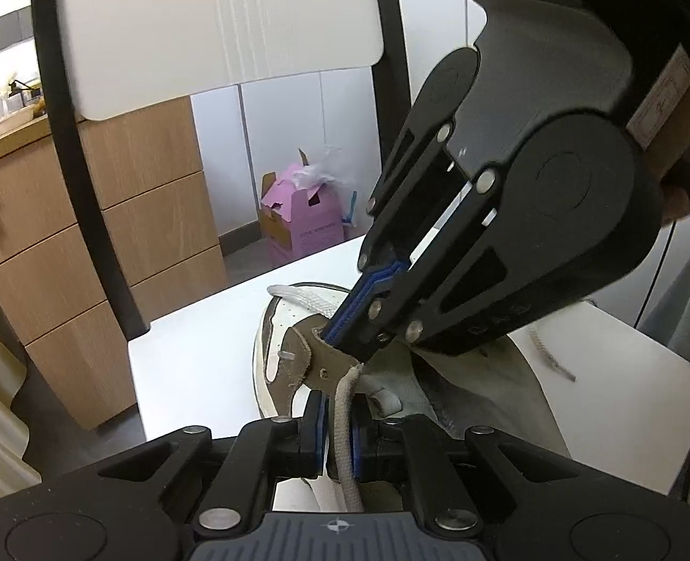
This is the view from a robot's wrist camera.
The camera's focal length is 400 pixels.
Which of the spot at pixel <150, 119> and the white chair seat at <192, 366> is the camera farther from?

The spot at pixel <150, 119>.

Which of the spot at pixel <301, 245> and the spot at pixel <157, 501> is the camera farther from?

The spot at pixel <301, 245>.

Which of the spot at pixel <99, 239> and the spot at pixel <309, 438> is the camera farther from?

The spot at pixel <99, 239>.

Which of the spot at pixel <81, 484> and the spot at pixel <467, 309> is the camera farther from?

The spot at pixel <467, 309>.

